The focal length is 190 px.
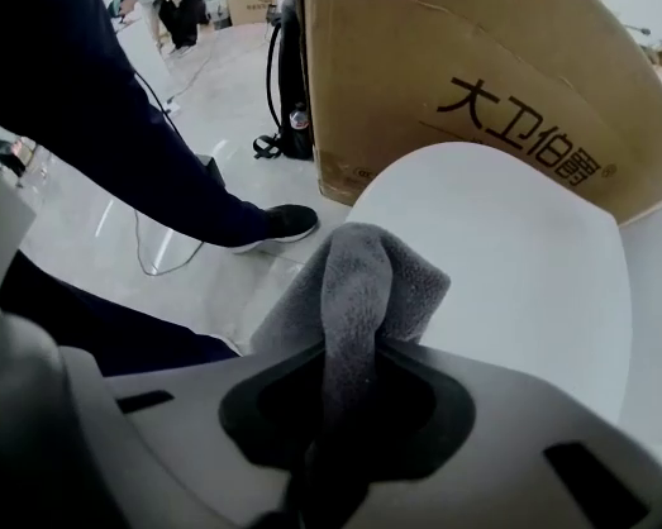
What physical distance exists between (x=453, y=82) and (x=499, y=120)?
0.304ft

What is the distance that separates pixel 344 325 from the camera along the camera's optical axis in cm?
9.5

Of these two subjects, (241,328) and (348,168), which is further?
(241,328)

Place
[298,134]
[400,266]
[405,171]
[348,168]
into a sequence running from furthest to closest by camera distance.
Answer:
[298,134] → [348,168] → [405,171] → [400,266]

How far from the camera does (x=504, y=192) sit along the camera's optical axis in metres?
0.145

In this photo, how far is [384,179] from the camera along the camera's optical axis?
14.7cm

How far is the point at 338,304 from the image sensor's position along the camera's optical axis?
0.099 m

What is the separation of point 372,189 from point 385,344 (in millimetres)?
117

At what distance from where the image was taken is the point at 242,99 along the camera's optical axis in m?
0.686

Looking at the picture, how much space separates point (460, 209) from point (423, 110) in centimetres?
19.5

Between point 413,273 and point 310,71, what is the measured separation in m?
0.329

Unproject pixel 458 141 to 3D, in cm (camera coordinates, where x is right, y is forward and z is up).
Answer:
(20.9, 23.5, 20.1)

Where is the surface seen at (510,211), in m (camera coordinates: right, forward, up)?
(0.184, 0.144, 0.050)

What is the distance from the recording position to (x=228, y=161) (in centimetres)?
63.7

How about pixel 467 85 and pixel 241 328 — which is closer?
pixel 467 85

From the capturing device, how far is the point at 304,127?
0.479m

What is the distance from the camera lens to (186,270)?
602 mm

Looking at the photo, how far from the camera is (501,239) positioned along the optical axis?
14.4 cm

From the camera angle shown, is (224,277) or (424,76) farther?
(224,277)

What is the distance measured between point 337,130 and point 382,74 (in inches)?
5.41

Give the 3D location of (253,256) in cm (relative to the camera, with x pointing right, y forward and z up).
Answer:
(-23.7, 57.1, 2.3)

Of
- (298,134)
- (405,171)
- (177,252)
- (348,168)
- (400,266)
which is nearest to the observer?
(400,266)

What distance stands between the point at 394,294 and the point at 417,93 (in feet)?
0.938
